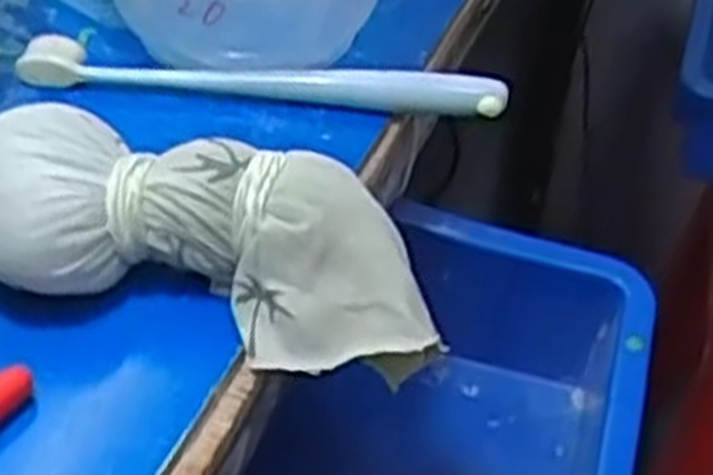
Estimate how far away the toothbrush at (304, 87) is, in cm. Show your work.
Opposite edges: (19, 59), (509, 93)
Physical span parallel to the image plane: about 18.7 cm
Span in pixels = sqrt((509 - 19)^2 + (93 - 59)^2) = 491 px
Focal length: about 1140 px
Depth = focal length * physical span / span in pixels = 1140 * 18.7 / 491 = 43.4 cm
